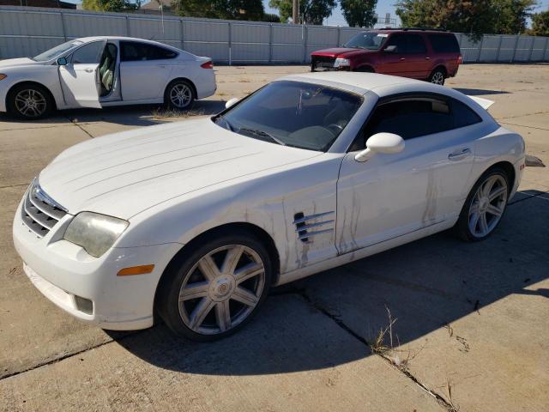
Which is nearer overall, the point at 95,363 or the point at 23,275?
the point at 95,363

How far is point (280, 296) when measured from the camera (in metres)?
3.43

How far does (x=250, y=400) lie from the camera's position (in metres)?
2.46

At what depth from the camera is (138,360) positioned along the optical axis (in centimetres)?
273

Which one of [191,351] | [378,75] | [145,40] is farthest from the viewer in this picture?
[145,40]

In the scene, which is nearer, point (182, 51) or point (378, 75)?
point (378, 75)

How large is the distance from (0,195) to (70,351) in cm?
303

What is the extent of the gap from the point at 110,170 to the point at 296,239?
127cm

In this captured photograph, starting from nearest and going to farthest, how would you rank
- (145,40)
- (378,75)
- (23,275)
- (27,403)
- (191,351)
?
(27,403)
(191,351)
(23,275)
(378,75)
(145,40)

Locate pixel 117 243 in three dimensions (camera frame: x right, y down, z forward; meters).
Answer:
(-0.80, 0.19, 2.42)

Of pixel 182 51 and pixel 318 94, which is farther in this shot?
pixel 182 51

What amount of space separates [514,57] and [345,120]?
42.1m

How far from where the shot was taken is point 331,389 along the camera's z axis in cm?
256

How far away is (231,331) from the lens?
296 cm

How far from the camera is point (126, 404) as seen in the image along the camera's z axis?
2398 mm

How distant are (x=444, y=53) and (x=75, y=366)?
15.0m

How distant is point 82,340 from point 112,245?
82cm

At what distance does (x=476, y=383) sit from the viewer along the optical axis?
2.65 m

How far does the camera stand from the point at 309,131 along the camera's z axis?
11.4ft

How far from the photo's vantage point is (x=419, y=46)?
14.4 m

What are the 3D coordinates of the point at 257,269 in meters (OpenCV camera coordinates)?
(-0.10, 0.39, 2.94)

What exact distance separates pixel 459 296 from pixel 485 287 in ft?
0.95

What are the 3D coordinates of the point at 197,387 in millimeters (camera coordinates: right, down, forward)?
(-411, 972, 2535)
